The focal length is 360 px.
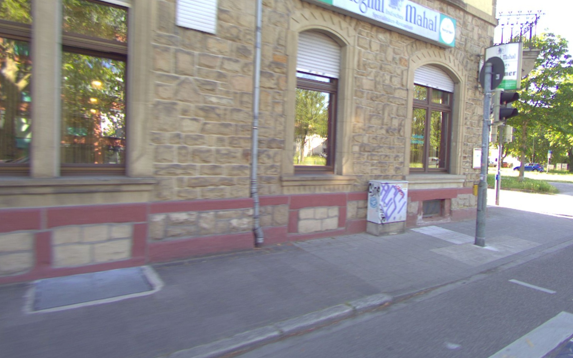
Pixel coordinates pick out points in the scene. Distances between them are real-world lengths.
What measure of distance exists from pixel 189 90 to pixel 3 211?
2435mm

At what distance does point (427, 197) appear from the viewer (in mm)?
7979

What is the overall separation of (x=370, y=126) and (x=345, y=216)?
5.80 feet

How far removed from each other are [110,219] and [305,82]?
12.3 feet

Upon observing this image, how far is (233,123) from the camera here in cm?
521

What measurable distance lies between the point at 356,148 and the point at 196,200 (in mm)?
3269

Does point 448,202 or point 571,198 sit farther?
point 571,198

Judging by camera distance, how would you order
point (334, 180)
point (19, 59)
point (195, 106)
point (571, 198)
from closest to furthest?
point (195, 106), point (334, 180), point (19, 59), point (571, 198)

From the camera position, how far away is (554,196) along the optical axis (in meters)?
15.5

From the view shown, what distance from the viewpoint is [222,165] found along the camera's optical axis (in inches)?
204

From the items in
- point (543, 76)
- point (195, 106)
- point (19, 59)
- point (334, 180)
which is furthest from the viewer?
point (543, 76)

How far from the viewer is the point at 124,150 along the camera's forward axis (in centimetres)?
469

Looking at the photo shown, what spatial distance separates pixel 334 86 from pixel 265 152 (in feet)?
6.54

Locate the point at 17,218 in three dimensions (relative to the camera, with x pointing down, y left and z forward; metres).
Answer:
(0.41, 2.90, 3.95)

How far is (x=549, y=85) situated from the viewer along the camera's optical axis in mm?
21585

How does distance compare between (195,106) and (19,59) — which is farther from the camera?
(19,59)

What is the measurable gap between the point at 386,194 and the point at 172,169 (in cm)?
398

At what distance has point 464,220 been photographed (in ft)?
28.1

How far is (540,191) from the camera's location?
18.1 metres

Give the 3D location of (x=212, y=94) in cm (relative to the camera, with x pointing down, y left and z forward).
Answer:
(-115, 104, 499)

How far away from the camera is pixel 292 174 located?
5.92 m

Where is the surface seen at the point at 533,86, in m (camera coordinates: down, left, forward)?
(-5.30, -14.65, 20.56)

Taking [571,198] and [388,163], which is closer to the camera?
[388,163]
